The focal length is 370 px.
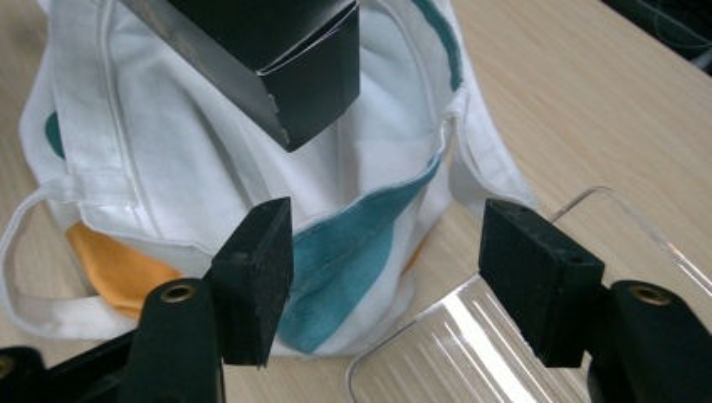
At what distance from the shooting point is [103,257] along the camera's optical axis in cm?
19.0

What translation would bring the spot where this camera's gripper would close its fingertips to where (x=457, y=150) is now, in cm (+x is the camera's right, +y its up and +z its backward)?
(3.6, 2.9, -4.6)

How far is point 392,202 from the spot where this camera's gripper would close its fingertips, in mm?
33

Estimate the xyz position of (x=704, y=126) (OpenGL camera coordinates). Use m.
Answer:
(0.299, 0.064, -0.311)

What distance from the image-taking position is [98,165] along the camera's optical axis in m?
0.202

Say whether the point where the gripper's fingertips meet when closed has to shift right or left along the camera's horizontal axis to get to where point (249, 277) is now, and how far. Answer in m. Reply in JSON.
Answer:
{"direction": "left", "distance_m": 0.029}

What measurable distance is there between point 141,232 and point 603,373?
19.2 cm

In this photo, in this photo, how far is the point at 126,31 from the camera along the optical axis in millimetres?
285

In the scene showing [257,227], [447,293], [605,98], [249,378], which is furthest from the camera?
[605,98]

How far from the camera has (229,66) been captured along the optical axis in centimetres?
14.0

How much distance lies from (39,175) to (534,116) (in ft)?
1.140

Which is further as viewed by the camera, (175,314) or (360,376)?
(360,376)

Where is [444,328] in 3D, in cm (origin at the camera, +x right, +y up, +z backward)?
(5.2, -7.5, -21.5)

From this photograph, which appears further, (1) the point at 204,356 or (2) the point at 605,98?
(2) the point at 605,98

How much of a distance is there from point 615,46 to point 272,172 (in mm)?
351

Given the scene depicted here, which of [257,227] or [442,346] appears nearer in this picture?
[257,227]

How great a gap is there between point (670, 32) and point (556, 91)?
5.195 ft

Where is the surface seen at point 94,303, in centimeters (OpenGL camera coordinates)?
(-13.5, -5.3, -18.7)

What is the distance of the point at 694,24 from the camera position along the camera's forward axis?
1423 mm

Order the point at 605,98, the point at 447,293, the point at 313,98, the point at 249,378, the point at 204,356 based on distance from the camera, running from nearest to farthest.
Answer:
1. the point at 204,356
2. the point at 313,98
3. the point at 249,378
4. the point at 447,293
5. the point at 605,98

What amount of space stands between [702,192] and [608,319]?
0.309 meters

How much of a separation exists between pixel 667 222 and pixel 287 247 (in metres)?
0.298

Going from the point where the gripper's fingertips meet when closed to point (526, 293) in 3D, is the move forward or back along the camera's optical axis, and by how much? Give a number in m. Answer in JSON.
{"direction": "back", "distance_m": 0.032}

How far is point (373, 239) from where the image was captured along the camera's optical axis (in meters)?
0.165

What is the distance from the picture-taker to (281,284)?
0.282ft

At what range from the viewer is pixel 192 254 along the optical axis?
0.131 metres

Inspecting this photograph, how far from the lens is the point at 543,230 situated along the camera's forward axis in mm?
81
